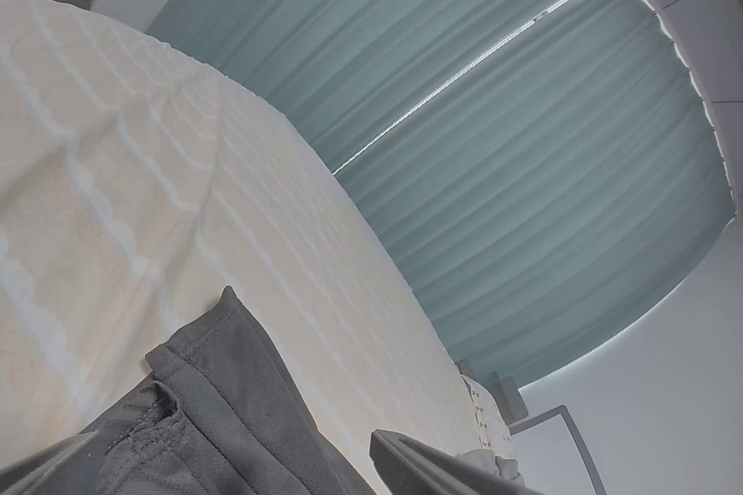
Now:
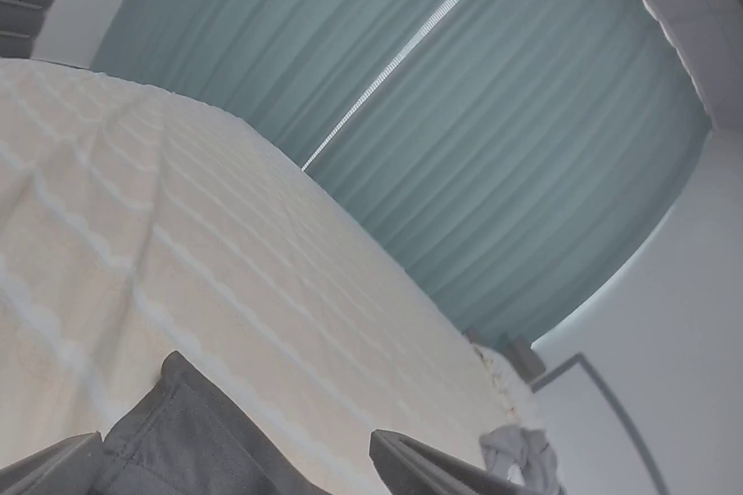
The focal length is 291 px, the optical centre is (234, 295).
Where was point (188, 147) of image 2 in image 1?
[239, 129]
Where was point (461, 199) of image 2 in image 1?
[477, 234]
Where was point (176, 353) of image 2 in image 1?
[230, 287]
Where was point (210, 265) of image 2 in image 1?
[254, 232]
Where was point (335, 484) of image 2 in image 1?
[336, 440]
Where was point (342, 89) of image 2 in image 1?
[384, 106]
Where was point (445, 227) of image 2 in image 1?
[457, 258]
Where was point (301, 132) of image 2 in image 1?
[337, 140]
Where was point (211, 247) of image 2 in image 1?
[255, 217]
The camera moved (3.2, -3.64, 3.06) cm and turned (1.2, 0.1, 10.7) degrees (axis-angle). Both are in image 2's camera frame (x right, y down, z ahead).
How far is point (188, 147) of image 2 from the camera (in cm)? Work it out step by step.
Same point in image 1: (239, 129)
Lens distortion: too large to triangulate
Depth ~ 48.3 cm
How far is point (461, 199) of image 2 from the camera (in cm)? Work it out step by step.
Same point in image 1: (477, 234)
Lens distortion: too large to triangulate
Depth ~ 116.8 cm
